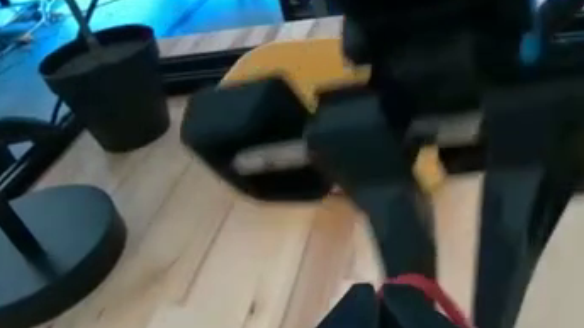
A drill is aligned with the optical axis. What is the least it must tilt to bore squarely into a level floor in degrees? 57 degrees
